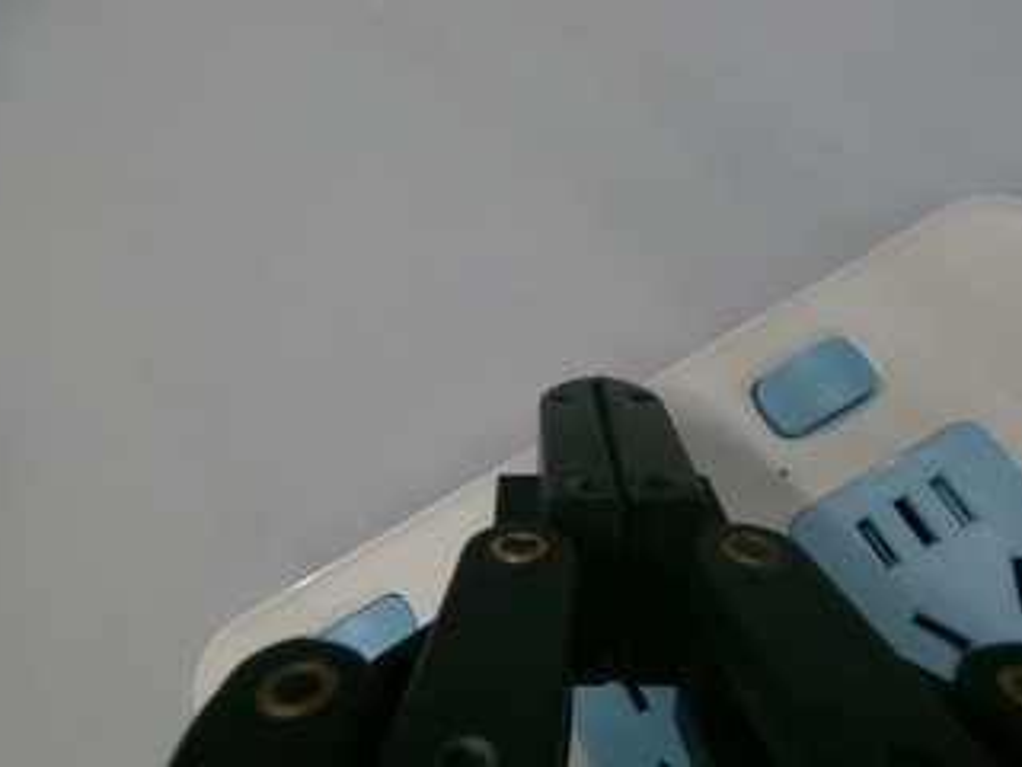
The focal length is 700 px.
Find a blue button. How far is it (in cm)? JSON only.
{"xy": [822, 381], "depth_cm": 11.1}
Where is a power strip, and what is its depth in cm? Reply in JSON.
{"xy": [940, 420], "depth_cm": 10.6}
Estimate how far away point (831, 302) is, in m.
0.116
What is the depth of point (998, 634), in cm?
9.5
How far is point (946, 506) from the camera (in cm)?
10.2
